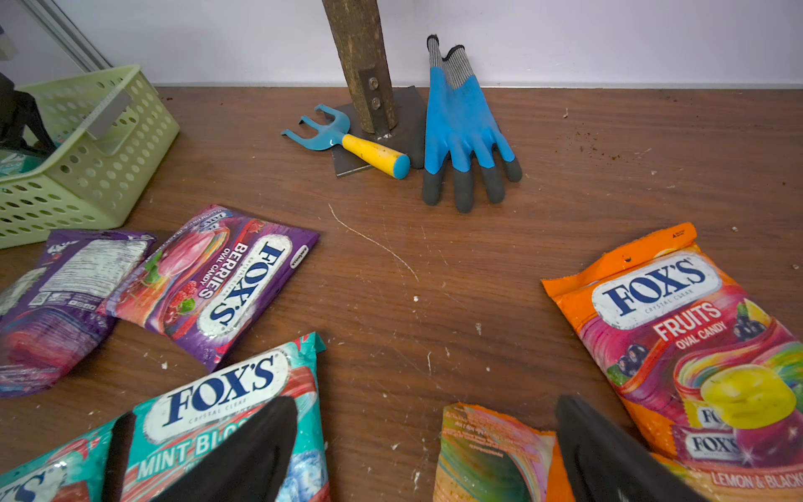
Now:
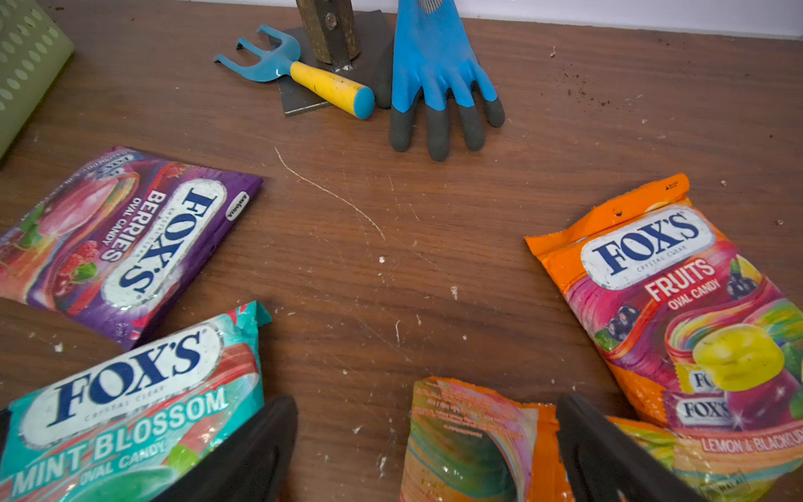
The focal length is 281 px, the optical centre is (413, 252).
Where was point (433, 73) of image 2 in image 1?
[458, 139]
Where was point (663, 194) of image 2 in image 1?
[670, 241]
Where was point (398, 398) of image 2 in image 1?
[430, 420]
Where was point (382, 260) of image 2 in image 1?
[415, 299]
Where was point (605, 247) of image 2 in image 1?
[614, 290]
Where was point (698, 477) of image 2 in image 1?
out of view
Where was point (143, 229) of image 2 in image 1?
[229, 274]
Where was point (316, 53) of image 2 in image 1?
[362, 126]
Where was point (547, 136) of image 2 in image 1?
[562, 189]
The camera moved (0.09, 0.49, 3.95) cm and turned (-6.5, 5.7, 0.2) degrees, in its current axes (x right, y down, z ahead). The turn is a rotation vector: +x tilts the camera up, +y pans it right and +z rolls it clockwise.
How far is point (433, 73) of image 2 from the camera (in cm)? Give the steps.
In image 1: (458, 139)
Lens distortion: small, but non-square pixels can throw off triangulation
Depth: about 26.8 cm
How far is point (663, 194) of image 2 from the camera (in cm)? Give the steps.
In image 1: (670, 241)
Lens distortion: small
Without the rotation = (670, 241) rotated by (6.5, -5.7, -0.2) degrees = (625, 210)
Parallax in x = 625 - 663 = -38 px
Pixels from centre = 625 - 413 = 212 px
Depth = (focal length * move right - pixels from centre * move ahead) / parallax = (281 * 0.09 - 212 * 3.95) / (-38) = (25.29 - 837.4) / (-38) = -812.11 / (-38) = 21.4 cm
